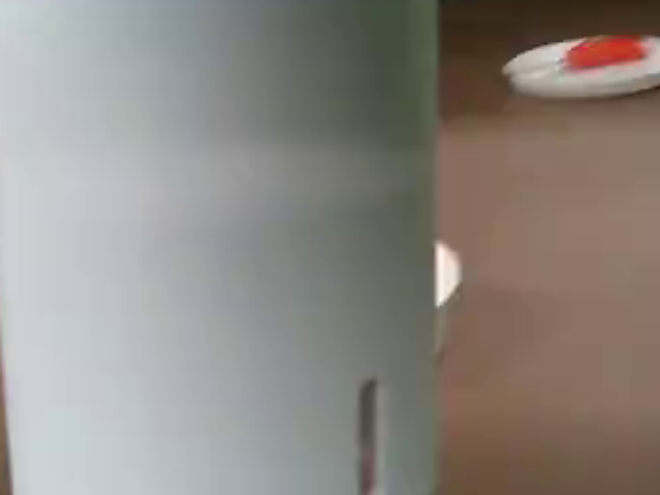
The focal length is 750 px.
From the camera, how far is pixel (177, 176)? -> 7.7 cm
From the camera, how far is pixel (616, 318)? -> 42.5 cm
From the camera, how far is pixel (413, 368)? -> 9.2 cm
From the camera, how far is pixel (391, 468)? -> 9.1 cm
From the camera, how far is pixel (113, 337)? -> 8.1 cm
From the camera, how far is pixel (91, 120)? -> 7.7 cm
